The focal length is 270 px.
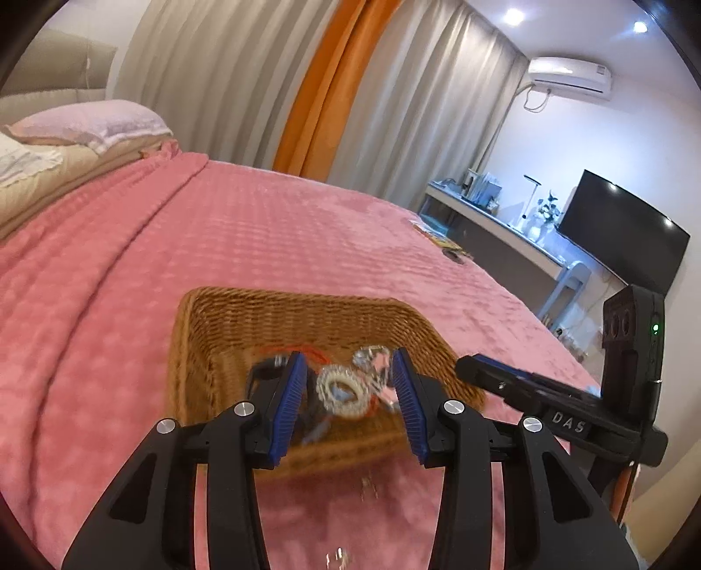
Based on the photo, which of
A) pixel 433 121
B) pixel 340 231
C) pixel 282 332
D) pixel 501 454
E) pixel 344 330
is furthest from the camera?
pixel 433 121

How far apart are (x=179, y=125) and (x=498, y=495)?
2133 mm

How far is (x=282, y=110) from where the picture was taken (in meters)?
1.451

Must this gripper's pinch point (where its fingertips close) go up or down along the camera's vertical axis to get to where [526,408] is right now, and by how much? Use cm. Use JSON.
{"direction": "down", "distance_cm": 3.4}

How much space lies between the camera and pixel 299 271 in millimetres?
452

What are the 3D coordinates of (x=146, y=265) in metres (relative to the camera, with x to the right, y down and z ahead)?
(-0.296, -0.037, 0.311)

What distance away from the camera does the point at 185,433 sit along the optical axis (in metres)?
0.064

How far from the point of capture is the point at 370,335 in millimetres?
344

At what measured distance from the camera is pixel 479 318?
0.554m

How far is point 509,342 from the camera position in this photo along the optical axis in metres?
0.509

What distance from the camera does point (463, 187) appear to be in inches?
85.01

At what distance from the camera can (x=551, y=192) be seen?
1.519 metres

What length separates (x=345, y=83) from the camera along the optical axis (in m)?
1.464

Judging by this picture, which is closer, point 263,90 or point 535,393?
point 535,393

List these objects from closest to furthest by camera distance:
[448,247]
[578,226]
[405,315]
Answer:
[405,315], [448,247], [578,226]

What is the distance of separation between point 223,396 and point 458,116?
8.111ft

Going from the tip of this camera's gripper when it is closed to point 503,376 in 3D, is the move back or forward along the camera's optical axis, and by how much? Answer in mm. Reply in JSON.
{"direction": "forward", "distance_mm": 19}

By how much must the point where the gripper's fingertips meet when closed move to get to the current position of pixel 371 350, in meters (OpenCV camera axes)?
(0.025, 0.035, 0.177)

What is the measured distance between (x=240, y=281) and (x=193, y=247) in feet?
0.408

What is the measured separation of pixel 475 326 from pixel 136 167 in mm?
1015

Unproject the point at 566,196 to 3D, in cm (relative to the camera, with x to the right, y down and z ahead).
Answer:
(157.3, -68.3, 140.0)

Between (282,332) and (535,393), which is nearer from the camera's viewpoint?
(535,393)

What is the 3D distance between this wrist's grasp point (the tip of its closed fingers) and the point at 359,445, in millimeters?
76

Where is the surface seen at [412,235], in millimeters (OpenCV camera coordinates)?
(231, -204, 977)

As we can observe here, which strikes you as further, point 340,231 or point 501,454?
point 340,231

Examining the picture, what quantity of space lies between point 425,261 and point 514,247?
0.987 meters

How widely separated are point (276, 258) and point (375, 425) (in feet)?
1.083
